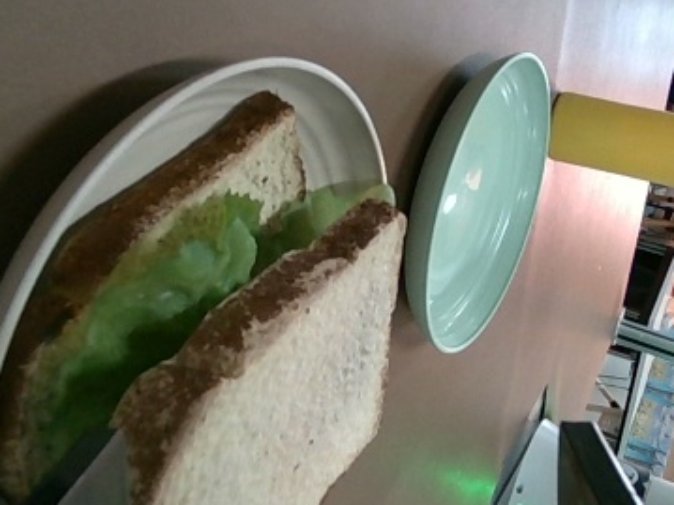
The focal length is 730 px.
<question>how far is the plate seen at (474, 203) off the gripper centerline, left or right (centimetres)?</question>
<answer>right by 6.6</answer>
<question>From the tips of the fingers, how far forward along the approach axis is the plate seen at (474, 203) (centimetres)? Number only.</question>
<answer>35.2</answer>
